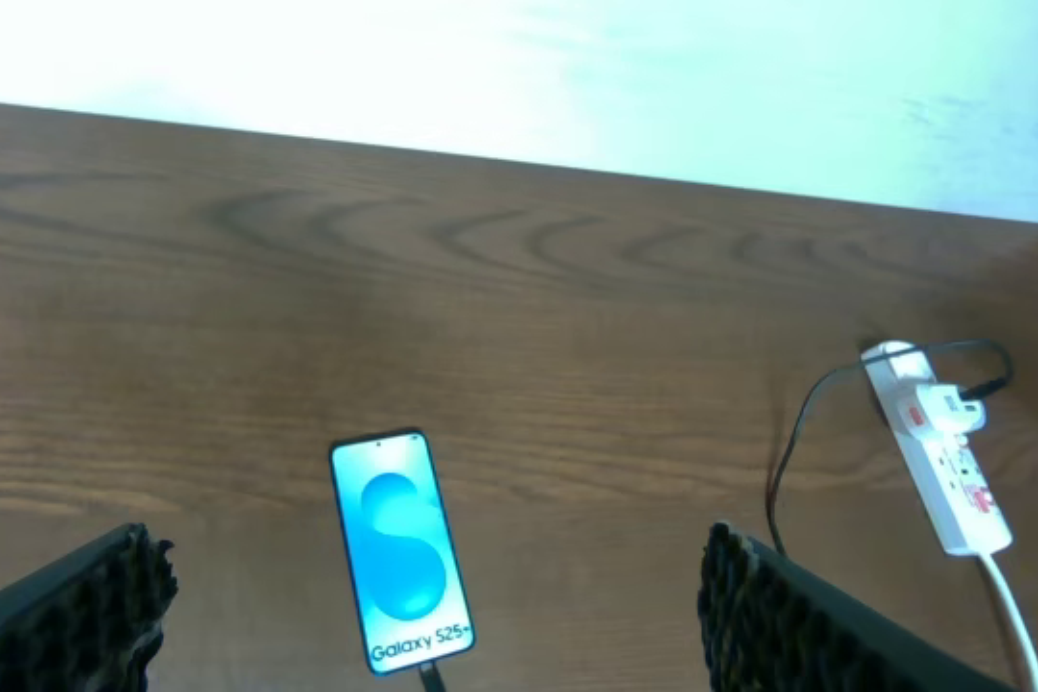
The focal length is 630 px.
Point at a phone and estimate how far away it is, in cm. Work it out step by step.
Location: (418, 631)
Endpoints: (348, 560), (450, 539)
Span in the image = √((450 - 348)² + (560 - 539)²) = 104 px
Real span ≈ 7.3 cm
Depth = focal length × real span / span in the image = 630 × 7.3 / 104 = 44.2 cm
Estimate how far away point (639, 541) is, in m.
0.495
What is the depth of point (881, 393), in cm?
62.1
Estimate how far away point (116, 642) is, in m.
0.083
